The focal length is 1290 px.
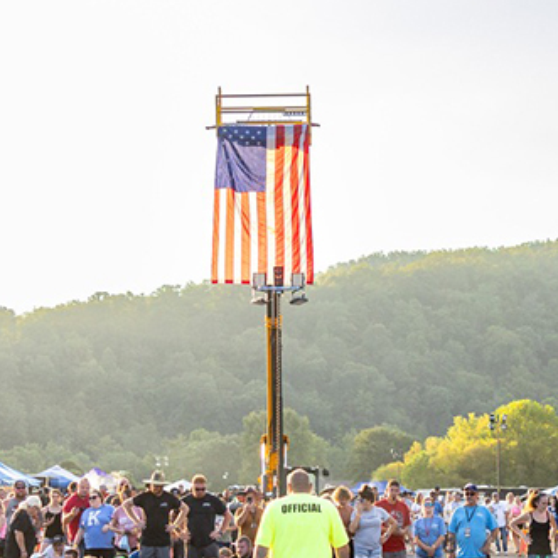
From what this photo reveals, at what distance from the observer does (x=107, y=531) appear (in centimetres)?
1759

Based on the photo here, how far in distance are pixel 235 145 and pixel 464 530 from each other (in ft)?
44.6

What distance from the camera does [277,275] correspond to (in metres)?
26.9

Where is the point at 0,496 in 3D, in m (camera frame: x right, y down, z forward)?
(-4.07, 3.18, 18.77)

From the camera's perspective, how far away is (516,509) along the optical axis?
27.7 m

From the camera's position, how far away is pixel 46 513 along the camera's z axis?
1957 cm

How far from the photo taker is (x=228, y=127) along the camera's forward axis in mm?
28341

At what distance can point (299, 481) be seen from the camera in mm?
10528

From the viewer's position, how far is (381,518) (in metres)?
16.8

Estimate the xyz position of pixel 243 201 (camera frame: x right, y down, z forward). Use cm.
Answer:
(-74, -159, 2746)

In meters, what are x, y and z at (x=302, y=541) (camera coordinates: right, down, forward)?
(0.19, 2.09, 10.13)

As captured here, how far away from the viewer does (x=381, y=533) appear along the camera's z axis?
1687 centimetres

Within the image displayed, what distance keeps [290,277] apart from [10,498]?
9.39m

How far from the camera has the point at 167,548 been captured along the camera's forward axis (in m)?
16.6
